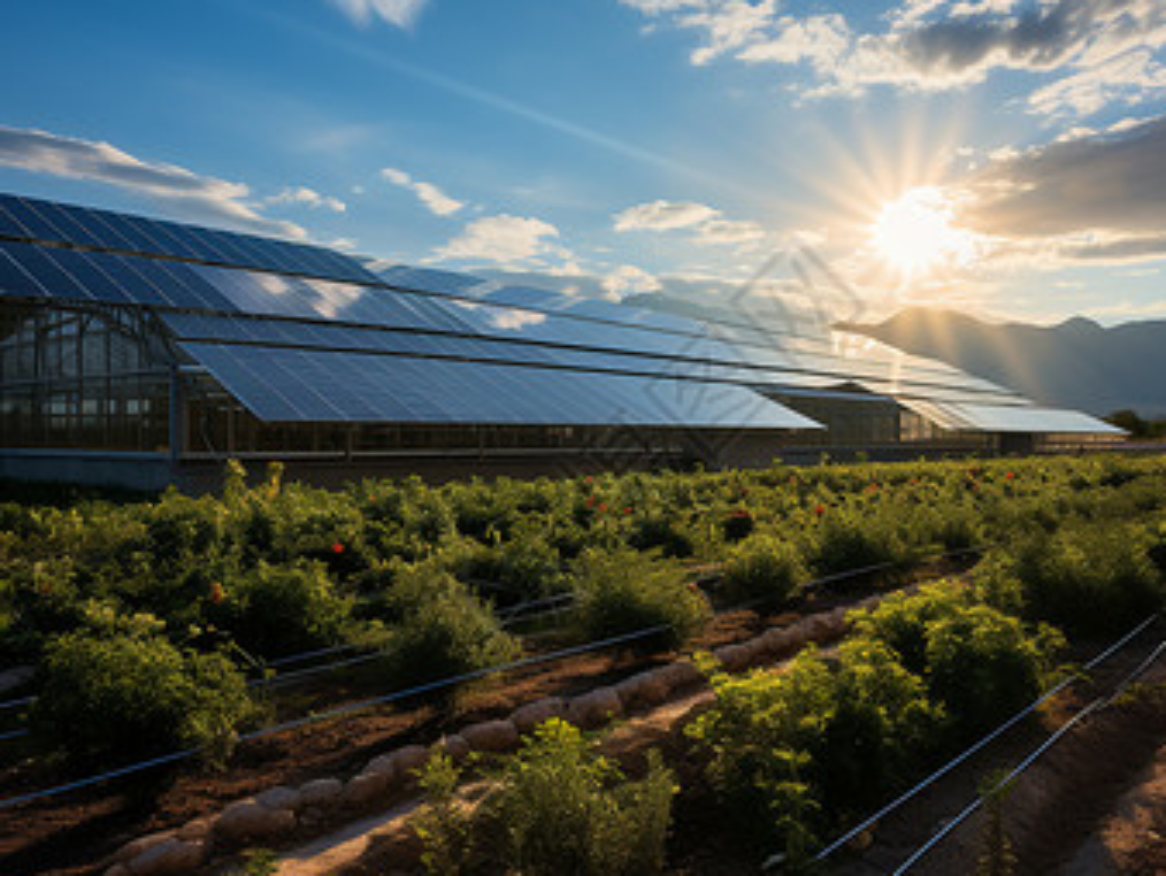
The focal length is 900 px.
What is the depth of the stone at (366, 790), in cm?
607.0
